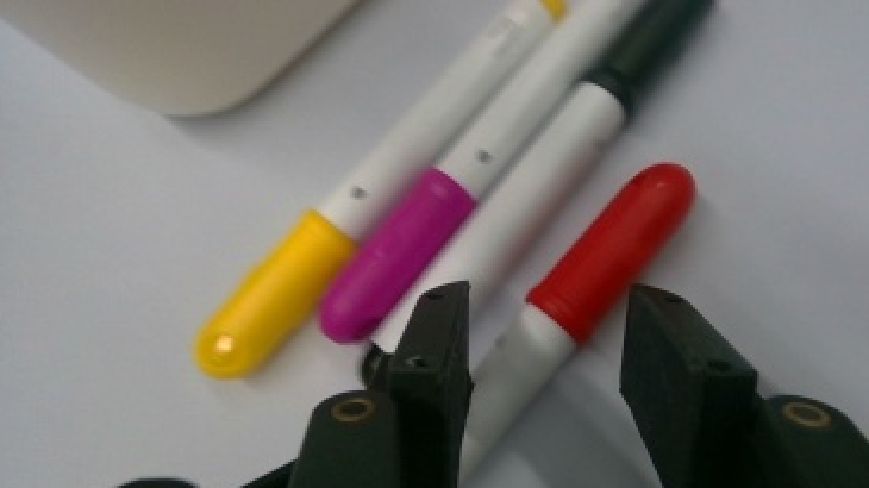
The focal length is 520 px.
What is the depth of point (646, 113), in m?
0.14
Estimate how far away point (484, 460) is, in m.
0.12
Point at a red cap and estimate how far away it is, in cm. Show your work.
Position in the image: (586, 282)
Edges: (554, 320), (685, 172)
Size in pixels = √((685 - 554)² + (320 - 172)²) = 198 px
Actual size ≈ 4.5 cm
Depth = focal length × actual size / size in pixels = 520 × 4.5 / 198 = 11.8 cm
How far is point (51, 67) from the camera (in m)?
0.18
